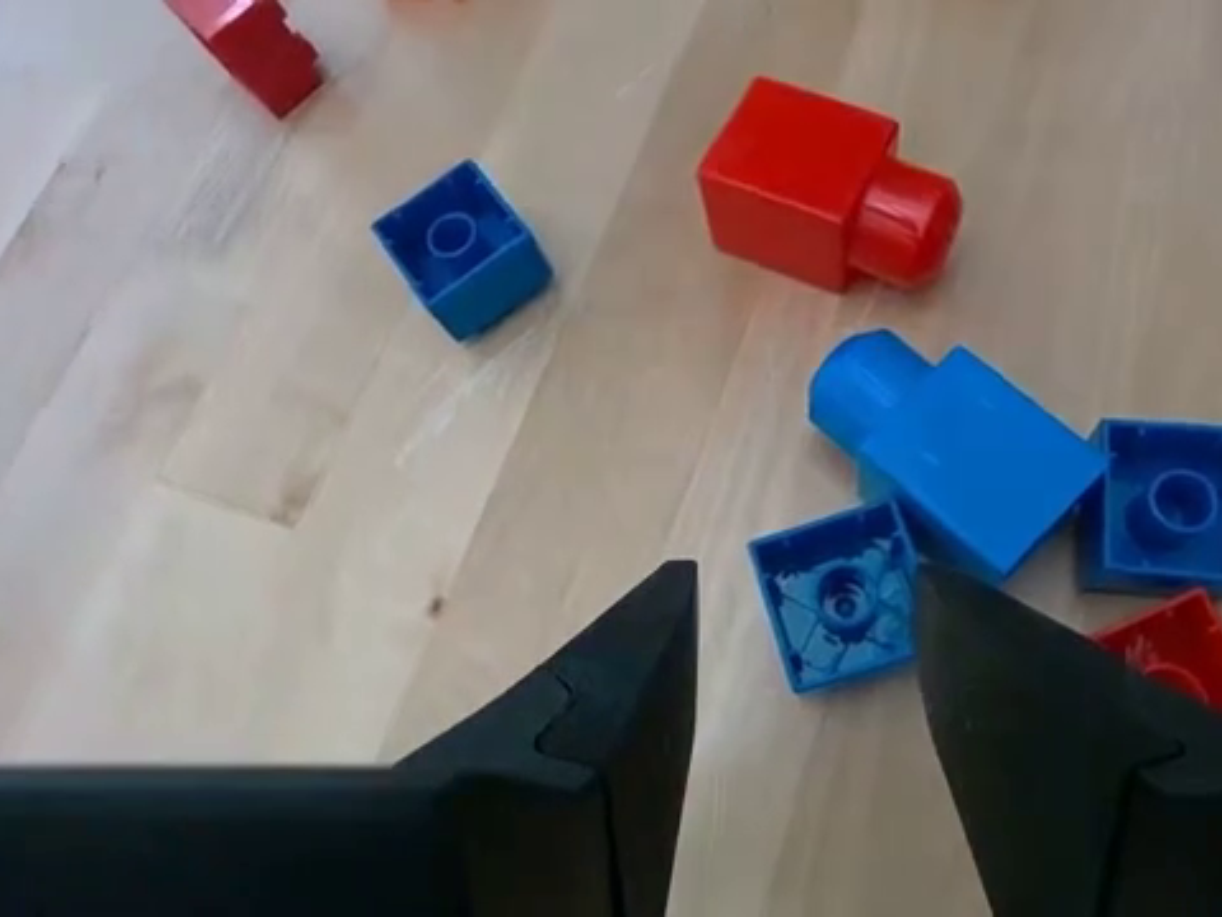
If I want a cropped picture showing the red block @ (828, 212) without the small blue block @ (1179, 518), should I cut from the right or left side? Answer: right
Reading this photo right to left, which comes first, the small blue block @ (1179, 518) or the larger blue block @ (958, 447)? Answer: the small blue block
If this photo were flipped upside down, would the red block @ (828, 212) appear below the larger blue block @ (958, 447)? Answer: yes
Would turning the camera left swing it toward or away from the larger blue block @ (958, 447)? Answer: away from
